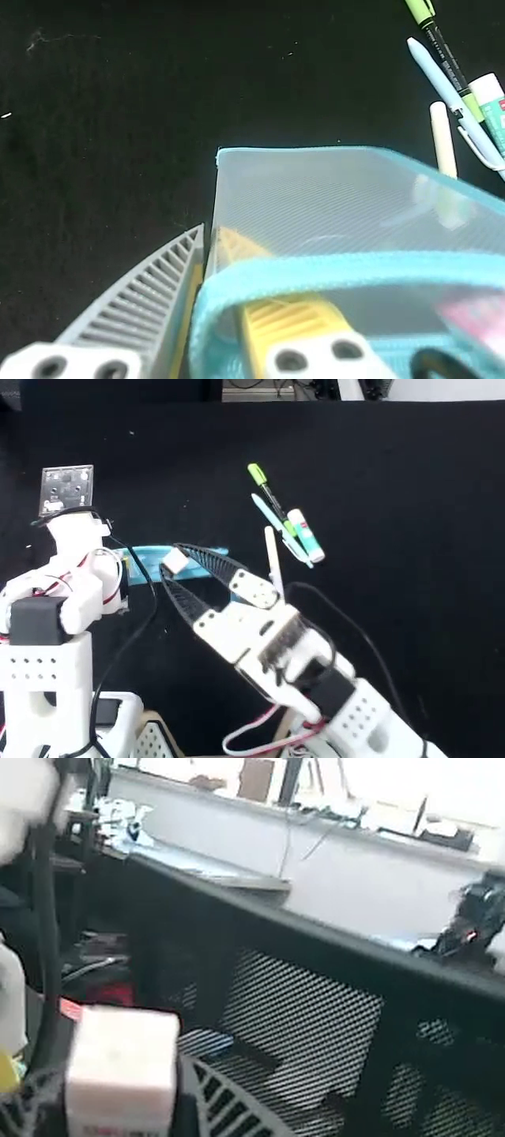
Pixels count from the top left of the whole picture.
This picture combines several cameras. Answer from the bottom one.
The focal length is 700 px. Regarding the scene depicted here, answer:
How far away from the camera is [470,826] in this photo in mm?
2384

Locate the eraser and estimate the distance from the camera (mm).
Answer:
[120, 1125], 119 mm

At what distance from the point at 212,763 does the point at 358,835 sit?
77.5 centimetres

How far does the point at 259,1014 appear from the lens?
604 millimetres

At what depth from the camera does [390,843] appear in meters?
2.558

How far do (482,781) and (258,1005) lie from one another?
198.5cm

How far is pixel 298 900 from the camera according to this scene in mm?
2764

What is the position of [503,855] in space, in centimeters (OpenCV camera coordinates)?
(78.0, -28.9, 232.9)

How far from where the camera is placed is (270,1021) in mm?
599

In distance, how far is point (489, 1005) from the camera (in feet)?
1.606

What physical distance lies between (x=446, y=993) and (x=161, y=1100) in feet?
1.363

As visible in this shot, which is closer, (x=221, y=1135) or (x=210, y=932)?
(x=221, y=1135)

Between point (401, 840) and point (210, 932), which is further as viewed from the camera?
point (401, 840)

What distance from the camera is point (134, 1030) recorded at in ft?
0.409

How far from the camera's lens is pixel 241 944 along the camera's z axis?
595 mm

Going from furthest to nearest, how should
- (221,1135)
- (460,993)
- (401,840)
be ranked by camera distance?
(401,840)
(460,993)
(221,1135)

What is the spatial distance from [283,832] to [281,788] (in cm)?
17.7

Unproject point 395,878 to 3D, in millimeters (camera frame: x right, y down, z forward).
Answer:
(499, -243, 2553)
